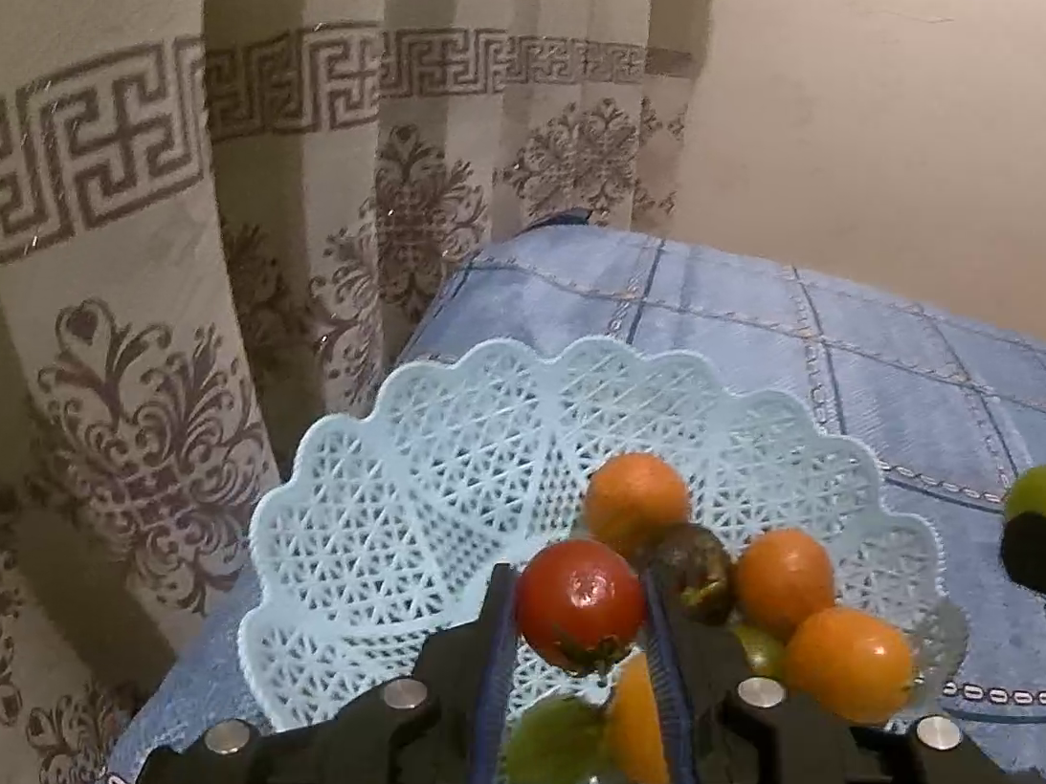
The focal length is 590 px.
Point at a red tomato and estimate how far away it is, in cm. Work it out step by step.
Position in the image: (581, 604)
Edges: (532, 558), (626, 652)
Size in pixels = √((626 − 532)² + (652 − 558)²) = 133 px
Real size ≈ 2.6 cm
Depth = focal length × real size / size in pixels = 590 × 2.6 / 133 = 11.5 cm
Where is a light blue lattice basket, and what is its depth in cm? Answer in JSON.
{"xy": [431, 499], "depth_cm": 21.2}
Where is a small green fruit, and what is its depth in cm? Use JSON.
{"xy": [555, 743], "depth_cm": 14.1}
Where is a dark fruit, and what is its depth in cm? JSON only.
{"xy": [694, 571], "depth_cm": 18.4}
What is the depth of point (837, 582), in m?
0.19
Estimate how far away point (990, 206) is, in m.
0.87
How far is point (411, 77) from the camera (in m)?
0.33
